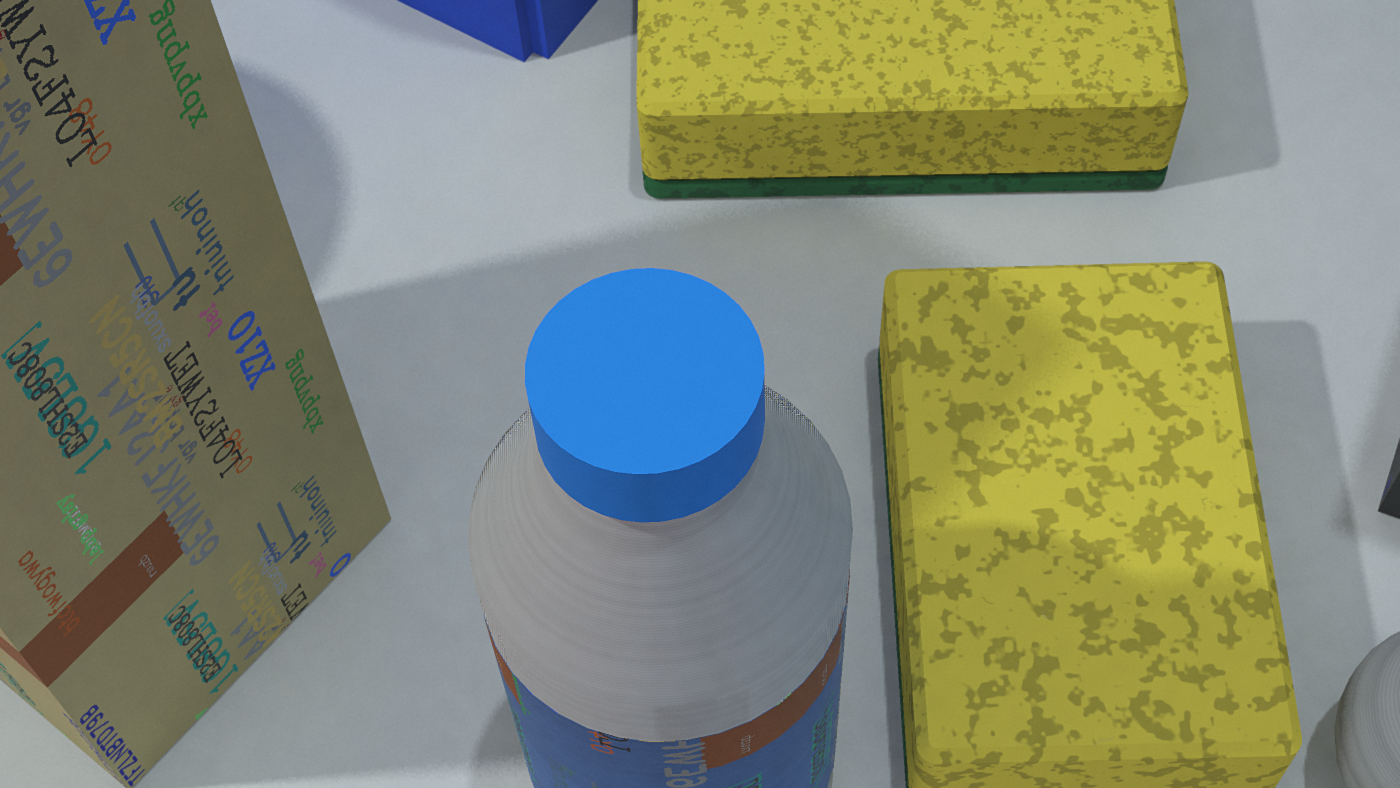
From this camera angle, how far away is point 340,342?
427 mm

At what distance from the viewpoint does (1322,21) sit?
463 mm

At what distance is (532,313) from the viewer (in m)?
0.430

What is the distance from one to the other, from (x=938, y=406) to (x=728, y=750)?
102 millimetres

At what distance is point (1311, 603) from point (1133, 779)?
61mm

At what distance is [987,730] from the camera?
1.142 ft

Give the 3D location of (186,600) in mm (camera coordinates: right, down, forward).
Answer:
(-89, 36, 357)

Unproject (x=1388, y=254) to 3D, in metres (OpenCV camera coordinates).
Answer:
(0.144, -0.029, 0.431)

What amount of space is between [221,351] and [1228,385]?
182 millimetres

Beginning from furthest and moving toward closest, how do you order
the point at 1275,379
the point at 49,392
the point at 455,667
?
1. the point at 1275,379
2. the point at 455,667
3. the point at 49,392

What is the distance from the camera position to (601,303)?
26.2 centimetres

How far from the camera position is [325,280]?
43.5 centimetres

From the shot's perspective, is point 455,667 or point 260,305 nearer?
point 260,305

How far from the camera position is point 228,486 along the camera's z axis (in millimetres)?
347

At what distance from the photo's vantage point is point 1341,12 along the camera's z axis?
0.464m

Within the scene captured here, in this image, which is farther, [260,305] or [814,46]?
[814,46]

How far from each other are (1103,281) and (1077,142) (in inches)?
1.76

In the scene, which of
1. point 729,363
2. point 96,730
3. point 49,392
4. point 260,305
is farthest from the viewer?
point 96,730

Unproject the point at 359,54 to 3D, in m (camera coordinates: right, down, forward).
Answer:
(-0.077, -0.077, 0.466)

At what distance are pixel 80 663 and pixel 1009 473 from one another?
0.164 m

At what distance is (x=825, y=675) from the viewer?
306 mm

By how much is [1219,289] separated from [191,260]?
0.195m
